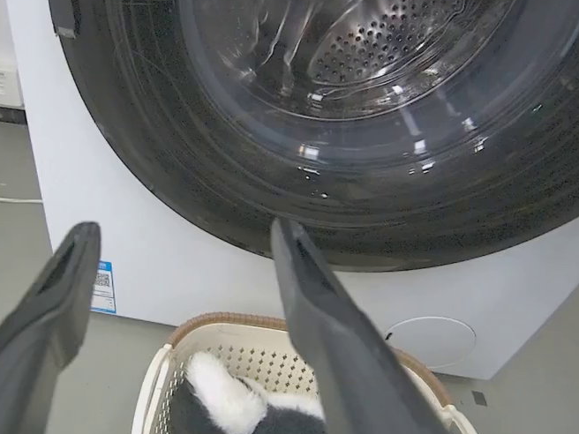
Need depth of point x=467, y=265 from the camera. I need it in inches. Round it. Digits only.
20
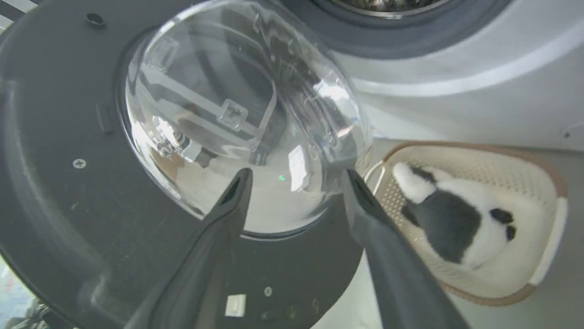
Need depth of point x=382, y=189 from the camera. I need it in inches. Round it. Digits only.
19
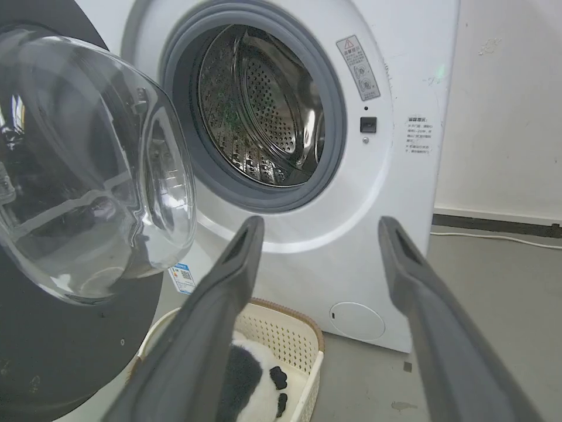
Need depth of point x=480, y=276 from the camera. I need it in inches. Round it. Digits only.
28
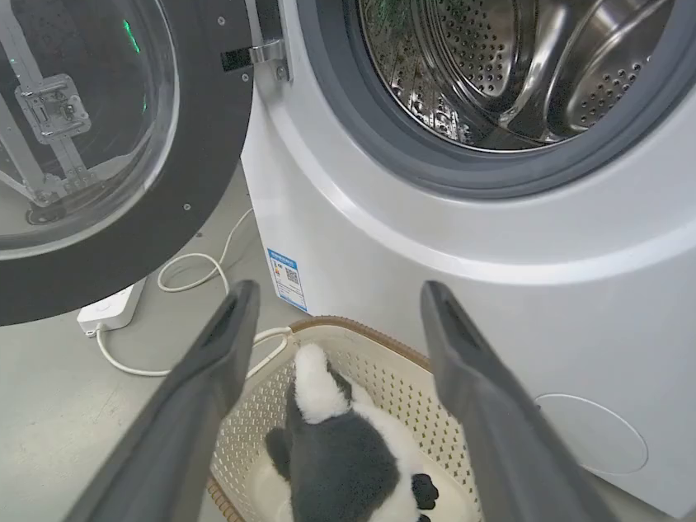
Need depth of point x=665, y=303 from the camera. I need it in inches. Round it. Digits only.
12
